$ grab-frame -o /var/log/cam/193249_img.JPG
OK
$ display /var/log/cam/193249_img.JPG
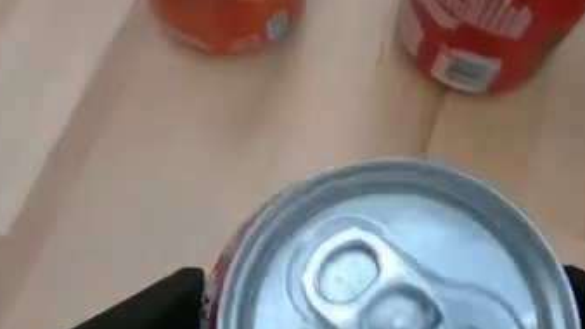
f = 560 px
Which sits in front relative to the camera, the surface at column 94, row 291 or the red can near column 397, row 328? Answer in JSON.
{"estimate": "red can near column 397, row 328"}
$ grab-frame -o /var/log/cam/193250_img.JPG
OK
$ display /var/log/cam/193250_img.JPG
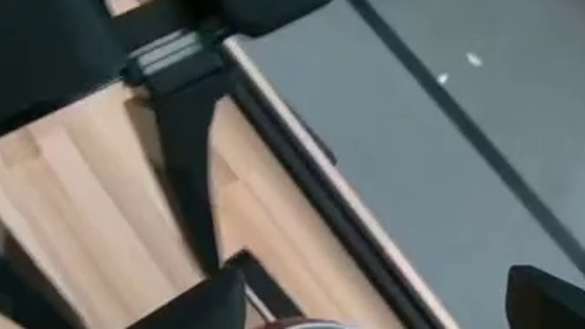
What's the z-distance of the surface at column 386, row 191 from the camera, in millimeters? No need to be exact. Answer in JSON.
{"estimate_mm": 1521}
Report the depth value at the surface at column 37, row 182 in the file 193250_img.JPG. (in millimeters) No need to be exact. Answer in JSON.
{"estimate_mm": 422}
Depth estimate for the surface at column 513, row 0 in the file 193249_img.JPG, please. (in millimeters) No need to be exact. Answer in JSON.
{"estimate_mm": 165}
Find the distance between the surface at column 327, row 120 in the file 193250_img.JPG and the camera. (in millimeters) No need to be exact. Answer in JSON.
{"estimate_mm": 1590}
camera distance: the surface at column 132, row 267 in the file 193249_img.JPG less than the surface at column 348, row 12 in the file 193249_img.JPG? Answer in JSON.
{"estimate": true}
